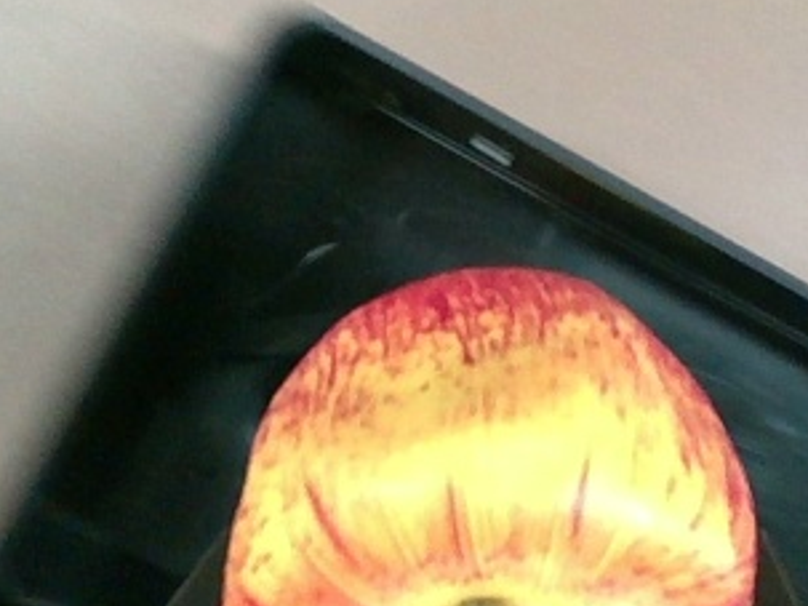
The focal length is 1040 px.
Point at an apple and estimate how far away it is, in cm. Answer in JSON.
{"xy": [489, 591], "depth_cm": 11.7}
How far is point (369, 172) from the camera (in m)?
0.372
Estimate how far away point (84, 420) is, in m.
0.281
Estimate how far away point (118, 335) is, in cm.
28.0
